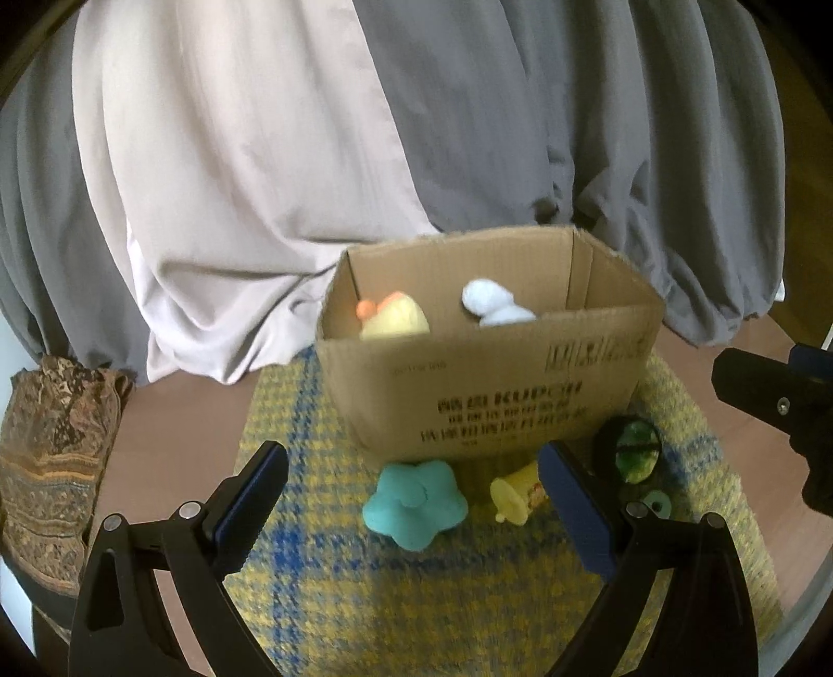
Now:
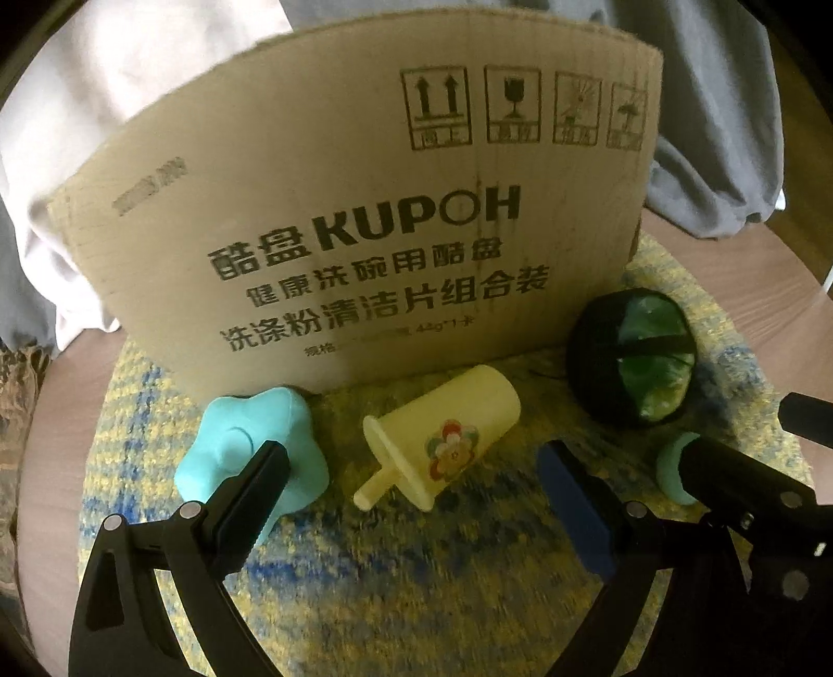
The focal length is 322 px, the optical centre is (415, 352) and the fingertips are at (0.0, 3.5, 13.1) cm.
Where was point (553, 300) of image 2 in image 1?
[588, 420]
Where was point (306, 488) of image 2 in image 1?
[454, 516]
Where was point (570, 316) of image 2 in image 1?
[595, 427]
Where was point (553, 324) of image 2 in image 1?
[586, 430]
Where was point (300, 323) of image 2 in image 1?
[467, 431]
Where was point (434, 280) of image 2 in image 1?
[536, 416]
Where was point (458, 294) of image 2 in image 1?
[545, 421]
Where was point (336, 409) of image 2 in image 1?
[464, 473]
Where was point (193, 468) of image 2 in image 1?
[383, 508]
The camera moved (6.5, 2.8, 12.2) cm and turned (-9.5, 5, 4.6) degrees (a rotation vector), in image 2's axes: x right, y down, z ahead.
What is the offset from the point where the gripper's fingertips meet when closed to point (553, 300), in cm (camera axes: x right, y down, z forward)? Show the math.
In image 1: (588, 420)
Lens distortion: too large to triangulate
Depth by eye ≈ 12.8 cm
Right of the camera ≈ 5.9 cm
Down from the camera ≈ -2.2 cm
Offset = (right, down, depth) - fingertips = (5.9, -2.2, 12.8) - (0.0, 3.5, 13.1) = (5.9, -5.7, -0.3) cm
If I closed now, would that point be between the fingertips? no
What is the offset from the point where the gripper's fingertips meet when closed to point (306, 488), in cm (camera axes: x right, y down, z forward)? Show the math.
In image 1: (454, 516)
Lens distortion: too large to triangulate
Depth by eye ≈ 11.5 cm
Right of the camera ≈ -4.3 cm
Down from the camera ≈ 5.4 cm
Offset = (right, down, depth) - fingertips = (-4.3, 5.4, 11.5) - (0.0, 3.5, 13.1) = (-4.3, 1.9, -1.6) cm
If I closed now, would that point be between the fingertips? maybe
